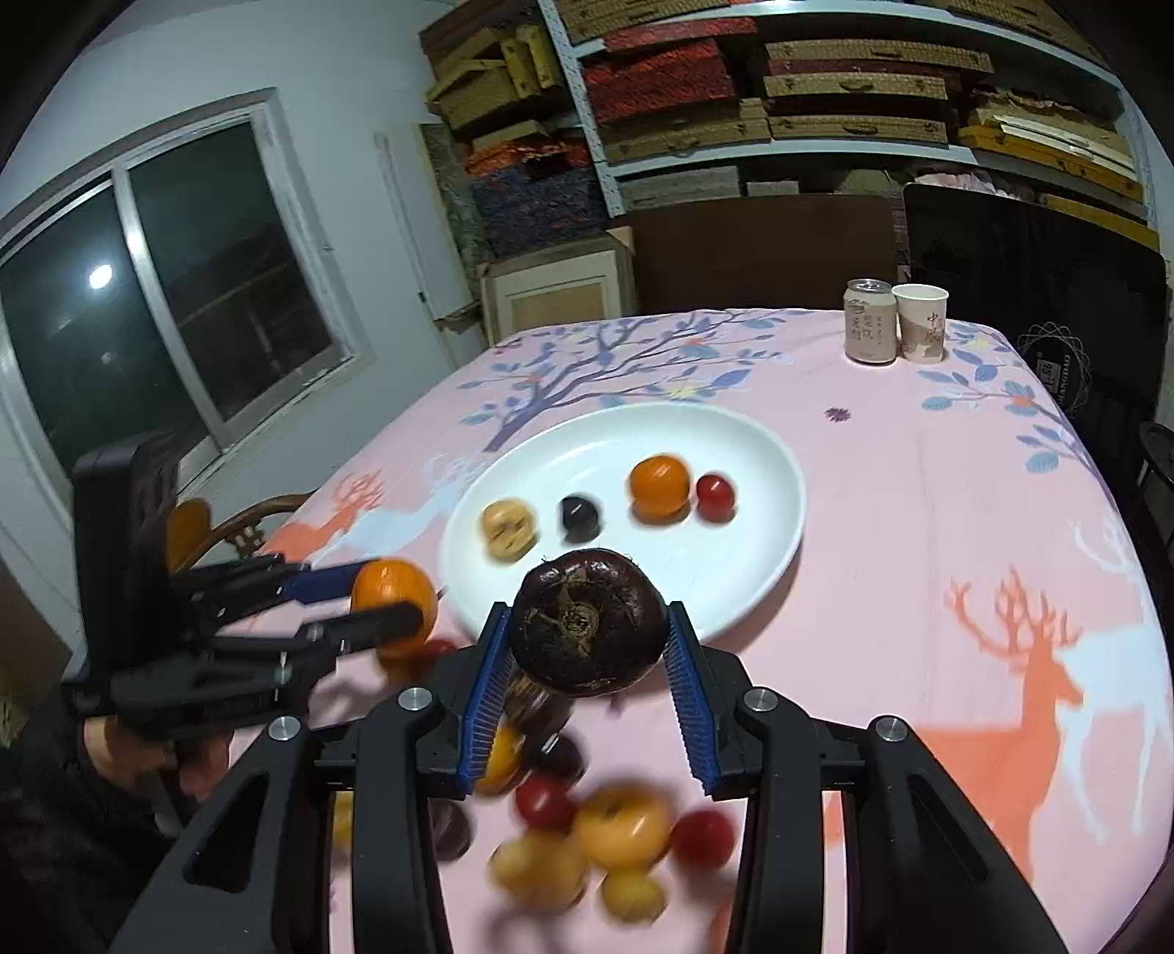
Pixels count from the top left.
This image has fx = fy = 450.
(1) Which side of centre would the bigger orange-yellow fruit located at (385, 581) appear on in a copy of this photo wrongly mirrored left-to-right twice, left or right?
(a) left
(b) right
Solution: a
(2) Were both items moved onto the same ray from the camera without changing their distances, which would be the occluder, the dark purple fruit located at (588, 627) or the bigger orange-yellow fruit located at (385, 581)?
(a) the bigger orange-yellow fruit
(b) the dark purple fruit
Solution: b
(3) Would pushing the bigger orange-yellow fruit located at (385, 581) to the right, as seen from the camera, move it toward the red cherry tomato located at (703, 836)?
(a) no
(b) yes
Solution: b
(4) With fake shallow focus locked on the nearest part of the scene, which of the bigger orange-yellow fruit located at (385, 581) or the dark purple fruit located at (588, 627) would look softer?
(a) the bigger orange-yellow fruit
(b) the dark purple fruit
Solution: a
